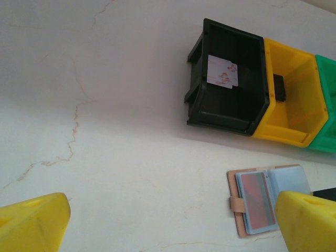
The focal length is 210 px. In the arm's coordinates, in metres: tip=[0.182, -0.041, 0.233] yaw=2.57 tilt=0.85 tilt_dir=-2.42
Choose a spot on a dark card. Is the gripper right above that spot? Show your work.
Dark card: at (279, 87)
Going straight down, the gripper lands at: (125, 203)
Gap right in the picture ≈ 0.312 m
Gap up in the picture ≈ 0.229 m
Picture right, in the arm's axes = (cos(yaw), sin(yaw)) = (cos(2.57), sin(2.57)) = (-0.841, 0.541)
Picture up, in the arm's axes = (-sin(yaw), cos(yaw)) = (-0.541, -0.841)
Move = gap right × picture right + gap up × picture up = 0.312 × (-0.841, 0.541) + 0.229 × (-0.541, -0.841) = (-0.386, -0.024) m
New position = tip + move = (0.182, -0.041) + (-0.386, -0.024) = (-0.204, -0.065) m
Distance to move = √((-0.386)² + (-0.024)²) = 0.387 m
Lined up (within 0.02 m)? 0.387 ≥ 0.02, so no
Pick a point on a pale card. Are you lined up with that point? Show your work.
Pale card: at (223, 71)
Going straight down, the gripper lands at: (125, 203)
Gap right in the picture ≈ 0.178 m
Gap up in the picture ≈ 0.245 m
Picture right, in the arm's axes = (cos(yaw), sin(yaw)) = (cos(2.57), sin(2.57)) = (-0.841, 0.541)
Picture up, in the arm's axes = (-sin(yaw), cos(yaw)) = (-0.541, -0.841)
Move = gap right × picture right + gap up × picture up = 0.178 × (-0.841, 0.541) + 0.245 × (-0.541, -0.841) = (-0.282, -0.110) m
New position = tip + move = (0.182, -0.041) + (-0.282, -0.110) = (-0.100, -0.151) m
Distance to move = √((-0.282)² + (-0.110)²) = 0.303 m
Lined up (within 0.02 m)? 0.303 ≥ 0.02, so no
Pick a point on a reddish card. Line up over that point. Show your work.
Reddish card: at (257, 201)
Going straight down, the gripper lands at: (125, 203)
Gap right in the picture ≈ 0.213 m
Gap up in the picture ≈ -0.001 m
Picture right, in the arm's axes = (cos(yaw), sin(yaw)) = (cos(2.57), sin(2.57)) = (-0.841, 0.541)
Picture up, in the arm's axes = (-sin(yaw), cos(yaw)) = (-0.541, -0.841)
Move = gap right × picture right + gap up × picture up = 0.213 × (-0.841, 0.541) + (-0.001) × (-0.541, -0.841) = (-0.179, 0.116) m
New position = tip + move = (0.182, -0.041) + (-0.179, 0.116) = (0.003, 0.075) m
Distance to move = √((-0.179)² + 0.116²) = 0.213 m
Lined up before moving (within 0.02 m)? 0.213 ≥ 0.02, so no
